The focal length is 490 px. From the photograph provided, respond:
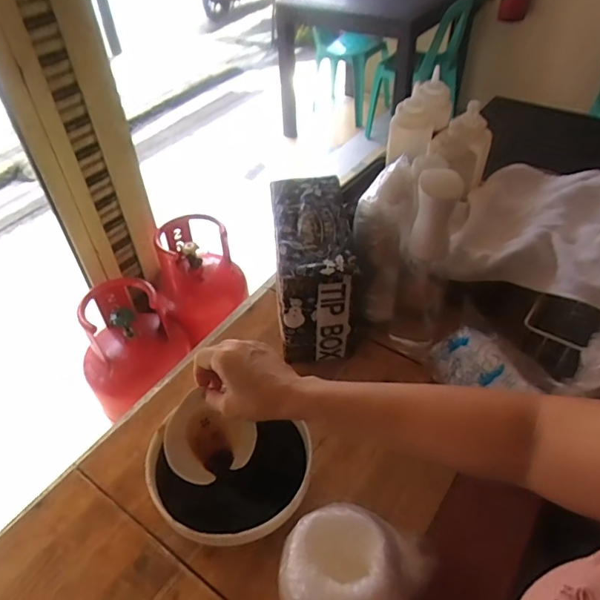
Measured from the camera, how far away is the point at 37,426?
86.14 inches

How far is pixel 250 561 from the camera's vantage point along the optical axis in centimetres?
53.8

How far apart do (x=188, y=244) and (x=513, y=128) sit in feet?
3.466

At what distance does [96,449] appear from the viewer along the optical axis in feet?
2.056

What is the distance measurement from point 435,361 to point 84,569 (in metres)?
0.504

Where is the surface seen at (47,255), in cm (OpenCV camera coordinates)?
(-114.7, -20.1, 222.0)

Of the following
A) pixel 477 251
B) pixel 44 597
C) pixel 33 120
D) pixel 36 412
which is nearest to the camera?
pixel 44 597

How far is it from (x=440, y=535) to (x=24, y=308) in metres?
2.116

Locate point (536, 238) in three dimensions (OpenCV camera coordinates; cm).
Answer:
(31.6, -8.2, 66.1)

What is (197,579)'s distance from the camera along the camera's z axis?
526mm

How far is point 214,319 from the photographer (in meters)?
1.465

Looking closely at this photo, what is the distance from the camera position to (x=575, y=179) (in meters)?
0.777

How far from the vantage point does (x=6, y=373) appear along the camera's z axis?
2124 mm

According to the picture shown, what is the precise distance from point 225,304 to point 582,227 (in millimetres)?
1016

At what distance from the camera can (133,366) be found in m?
1.293

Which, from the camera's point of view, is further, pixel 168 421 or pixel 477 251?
pixel 477 251

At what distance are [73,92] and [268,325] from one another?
756mm

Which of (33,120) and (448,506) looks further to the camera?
(33,120)

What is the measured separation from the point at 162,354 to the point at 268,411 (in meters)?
0.928

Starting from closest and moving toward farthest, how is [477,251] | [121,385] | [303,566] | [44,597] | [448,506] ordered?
[303,566]
[44,597]
[448,506]
[477,251]
[121,385]

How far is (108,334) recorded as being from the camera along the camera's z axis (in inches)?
51.25

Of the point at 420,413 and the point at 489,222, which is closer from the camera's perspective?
the point at 420,413

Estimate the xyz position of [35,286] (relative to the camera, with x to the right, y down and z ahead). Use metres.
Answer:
(-1.188, -0.059, 2.193)
